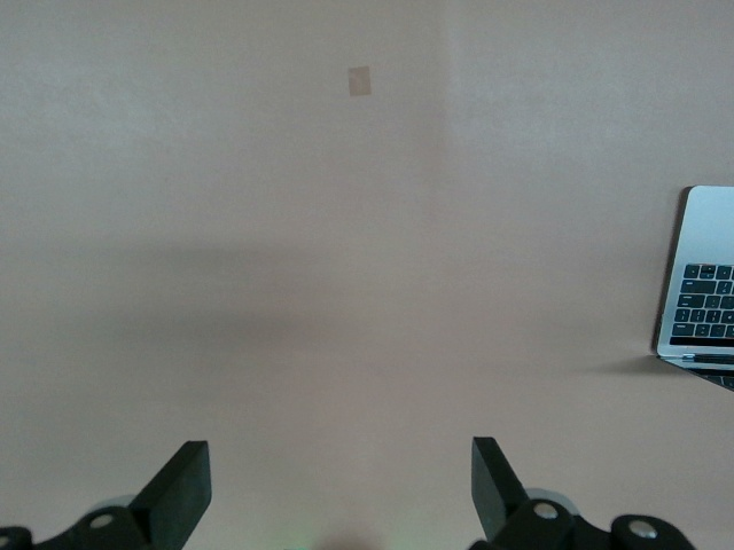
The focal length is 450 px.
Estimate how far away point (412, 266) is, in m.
0.538
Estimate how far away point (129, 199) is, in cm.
52.7
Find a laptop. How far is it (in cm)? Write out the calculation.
Location: (694, 337)
Opposite edges: (694, 187), (694, 374)
Span in pixels = 374 - 187 = 187 px
Physical span ~ 22.6 cm
Depth = focal length * physical span / span in pixels = 450 * 22.6 / 187 = 54.4 cm
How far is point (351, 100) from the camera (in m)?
0.495
